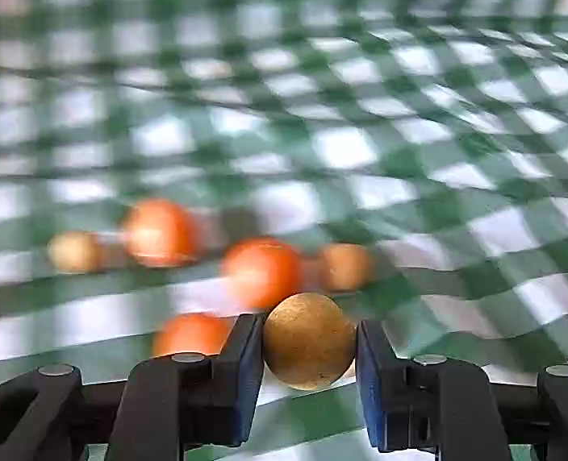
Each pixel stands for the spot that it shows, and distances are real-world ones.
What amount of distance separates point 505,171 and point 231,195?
18.3 centimetres

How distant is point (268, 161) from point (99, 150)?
12.8 cm

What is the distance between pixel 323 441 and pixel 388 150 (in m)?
0.228

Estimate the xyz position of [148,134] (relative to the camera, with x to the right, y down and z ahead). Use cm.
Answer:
(-10.1, -7.0, 43.9)

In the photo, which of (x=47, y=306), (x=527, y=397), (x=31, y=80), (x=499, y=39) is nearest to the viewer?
(x=527, y=397)

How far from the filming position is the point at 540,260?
329 mm

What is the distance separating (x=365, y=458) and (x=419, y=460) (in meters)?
0.022

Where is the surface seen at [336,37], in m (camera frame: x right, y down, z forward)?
(0.050, -0.186, 0.560)

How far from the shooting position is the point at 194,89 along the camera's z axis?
1.642ft

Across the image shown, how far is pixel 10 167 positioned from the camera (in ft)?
1.349

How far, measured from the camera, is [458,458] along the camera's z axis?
0.069m

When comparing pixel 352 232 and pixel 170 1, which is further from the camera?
pixel 170 1

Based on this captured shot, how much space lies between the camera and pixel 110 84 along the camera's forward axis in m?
0.494

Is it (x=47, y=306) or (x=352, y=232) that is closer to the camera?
(x=47, y=306)

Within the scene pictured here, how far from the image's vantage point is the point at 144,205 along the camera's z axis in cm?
32.5

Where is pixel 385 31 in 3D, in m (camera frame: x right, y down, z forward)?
(0.098, -0.195, 0.562)

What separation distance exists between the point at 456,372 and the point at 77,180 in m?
0.341

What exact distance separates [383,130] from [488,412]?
14.27 inches

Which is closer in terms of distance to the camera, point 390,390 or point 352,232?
point 390,390

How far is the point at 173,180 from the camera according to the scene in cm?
38.6

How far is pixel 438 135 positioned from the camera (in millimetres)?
419

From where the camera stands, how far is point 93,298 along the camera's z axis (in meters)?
0.311

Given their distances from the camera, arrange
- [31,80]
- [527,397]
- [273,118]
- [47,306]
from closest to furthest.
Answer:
[527,397]
[47,306]
[273,118]
[31,80]
